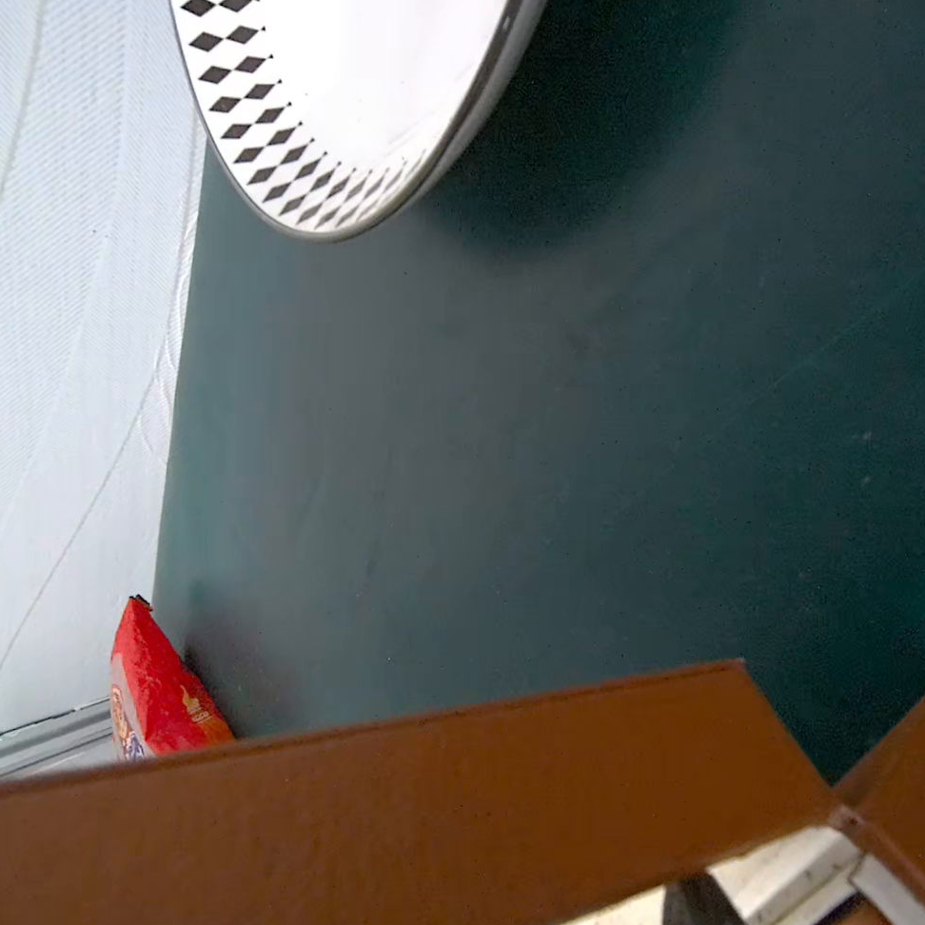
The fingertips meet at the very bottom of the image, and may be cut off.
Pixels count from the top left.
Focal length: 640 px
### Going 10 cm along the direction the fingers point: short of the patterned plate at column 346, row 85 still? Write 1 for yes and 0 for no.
1

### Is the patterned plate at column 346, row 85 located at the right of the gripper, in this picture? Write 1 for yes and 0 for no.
0

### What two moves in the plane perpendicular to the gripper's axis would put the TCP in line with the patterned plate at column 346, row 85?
left by 7.0 cm / up by 12.3 cm

